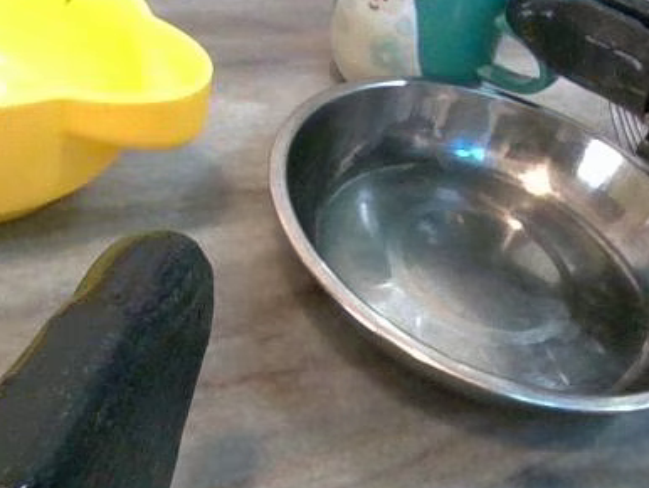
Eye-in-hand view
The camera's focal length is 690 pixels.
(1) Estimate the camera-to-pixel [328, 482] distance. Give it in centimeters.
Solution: Roughly 17.6 centimetres
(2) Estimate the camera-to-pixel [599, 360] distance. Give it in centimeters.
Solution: Roughly 21.7 centimetres
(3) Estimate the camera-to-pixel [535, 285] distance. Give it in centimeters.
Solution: Roughly 24.1 centimetres
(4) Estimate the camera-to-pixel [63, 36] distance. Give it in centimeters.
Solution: Roughly 23.4 centimetres
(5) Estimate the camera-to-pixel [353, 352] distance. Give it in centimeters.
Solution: Roughly 20.7 centimetres
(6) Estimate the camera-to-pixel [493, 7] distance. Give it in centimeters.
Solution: Roughly 26.4 centimetres
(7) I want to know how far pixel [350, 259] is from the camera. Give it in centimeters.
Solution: Roughly 22.4 centimetres
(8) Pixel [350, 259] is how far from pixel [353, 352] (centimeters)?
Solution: Roughly 3.2 centimetres
